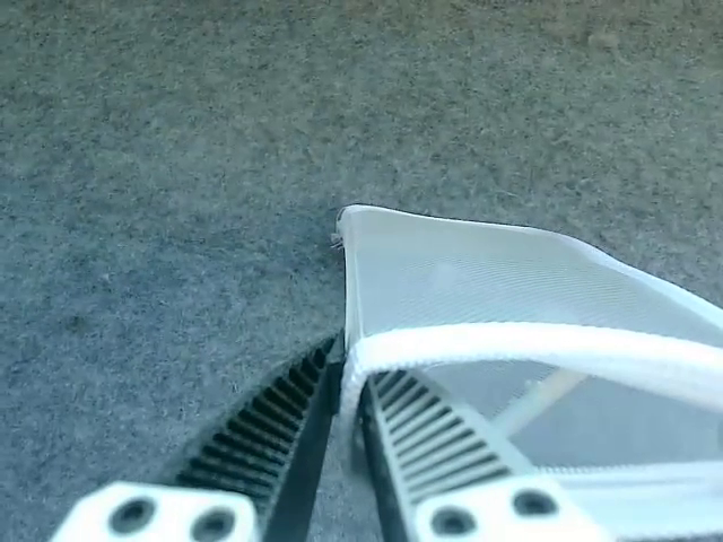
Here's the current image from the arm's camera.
From the viewpoint of this photo, the point at (255, 486) is 8.3 cm away.
From where the picture was taken, the point at (669, 87) is about 36.1 cm away.
The distance from the camera to the point at (141, 243) is 31.1 cm.
The distance from the camera to the point at (565, 42) minus the distance to the point at (478, 496) comes out to 29.9 cm.
The point at (478, 496) lies at a distance from the point at (680, 269) of about 29.4 cm.
By my estimate, the point at (8, 169) is 33.0 cm from the camera.
The point at (680, 269) has a depth from the camera of 30.9 cm.
